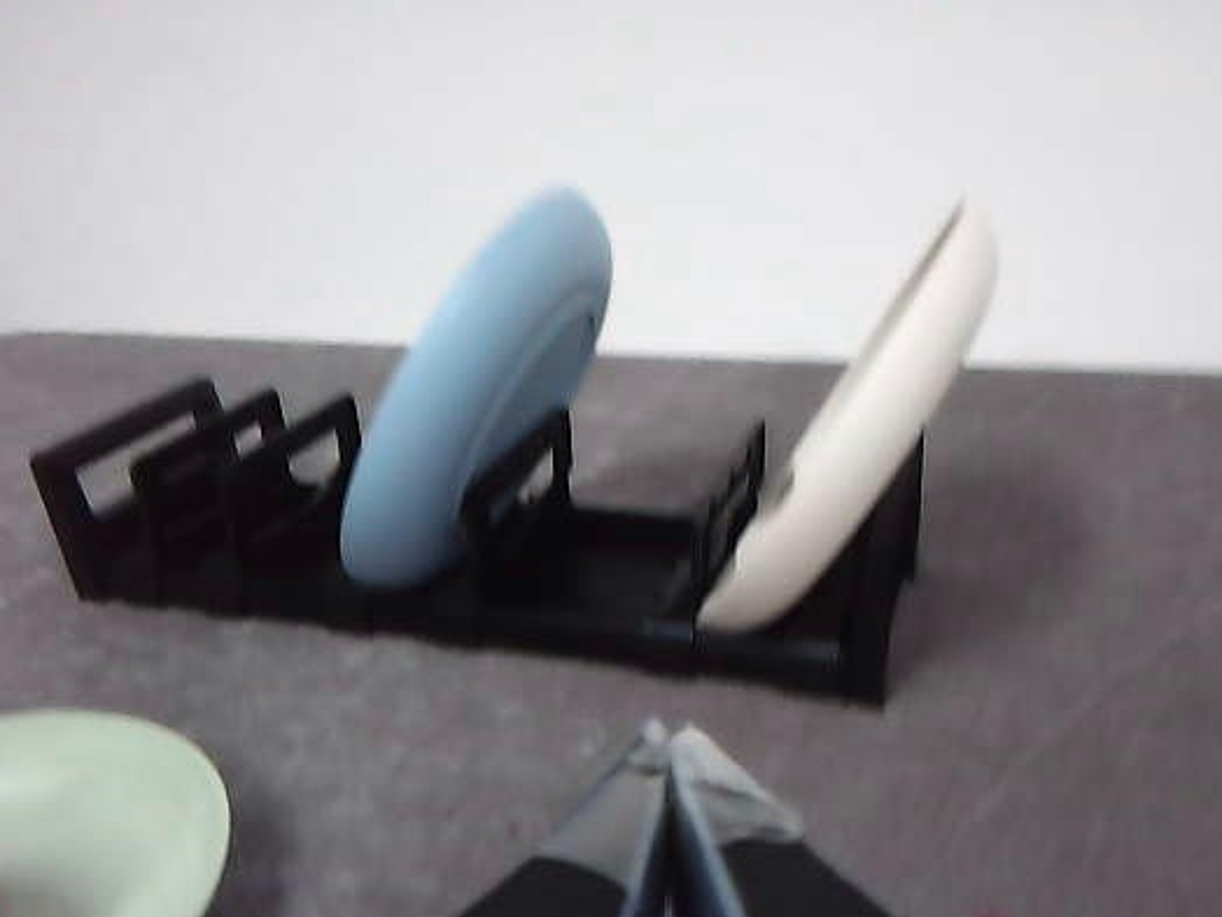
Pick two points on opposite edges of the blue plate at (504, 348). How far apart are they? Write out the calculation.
Physical size ≈ 17.8 cm
Opposite edges: (347, 570), (601, 221)
Size in the image = √((601 - 347)² + (570 - 221)²) = 432 px
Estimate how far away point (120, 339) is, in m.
0.944
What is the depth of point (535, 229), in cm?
39.1
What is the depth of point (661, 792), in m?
0.112
